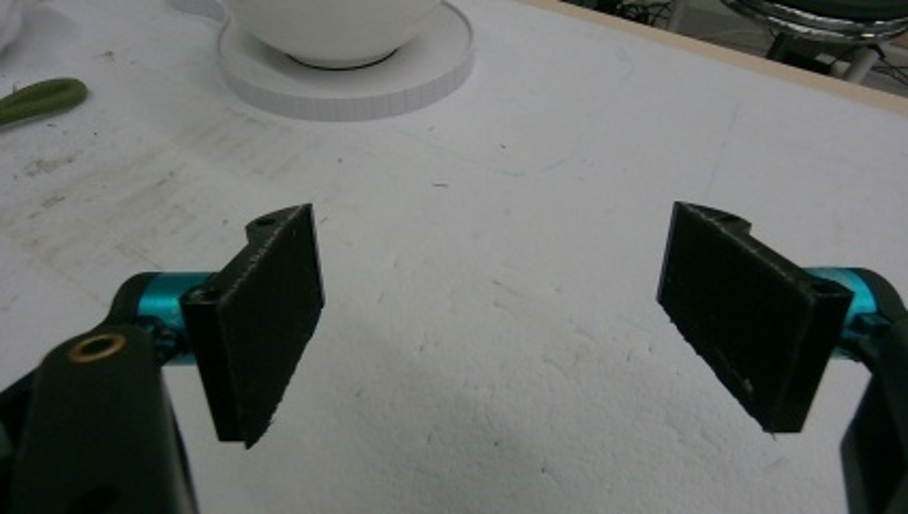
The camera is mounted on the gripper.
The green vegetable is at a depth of two hundred fifty-nine millimetres.
